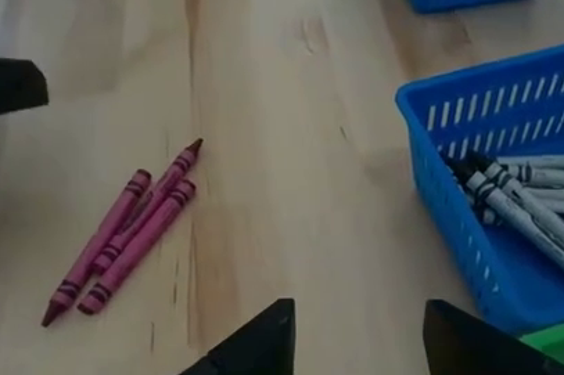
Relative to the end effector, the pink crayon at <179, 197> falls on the left.
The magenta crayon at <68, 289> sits 163 mm from the gripper's fingertips.
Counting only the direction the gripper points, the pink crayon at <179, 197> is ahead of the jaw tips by 129 mm.
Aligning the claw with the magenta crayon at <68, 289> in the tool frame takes 130 mm left and 36 mm down.
